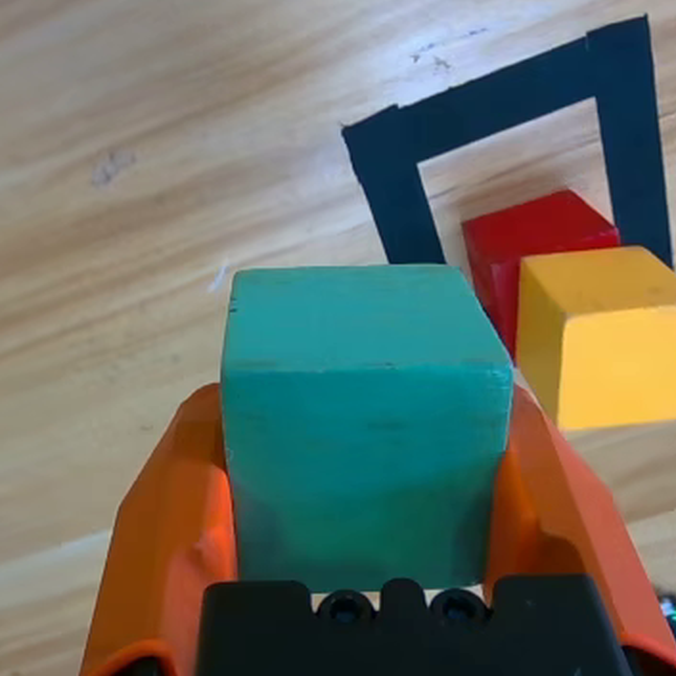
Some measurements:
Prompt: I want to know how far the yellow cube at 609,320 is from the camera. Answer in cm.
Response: 20.0 cm

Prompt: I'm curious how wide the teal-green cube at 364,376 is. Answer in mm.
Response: 41 mm

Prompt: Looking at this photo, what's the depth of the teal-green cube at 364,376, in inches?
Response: 4.2 in

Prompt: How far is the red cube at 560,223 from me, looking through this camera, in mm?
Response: 246 mm

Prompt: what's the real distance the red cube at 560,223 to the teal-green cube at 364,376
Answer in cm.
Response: 16.6 cm

